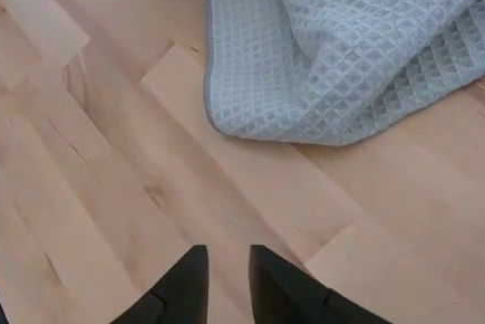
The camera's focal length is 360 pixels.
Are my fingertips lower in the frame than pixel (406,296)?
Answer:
no
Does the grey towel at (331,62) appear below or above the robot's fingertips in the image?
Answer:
above
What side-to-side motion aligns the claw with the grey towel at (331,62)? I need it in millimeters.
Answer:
right: 61 mm
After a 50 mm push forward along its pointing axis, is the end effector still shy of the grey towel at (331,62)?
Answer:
yes
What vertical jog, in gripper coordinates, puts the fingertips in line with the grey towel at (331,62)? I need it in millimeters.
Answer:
up: 55 mm
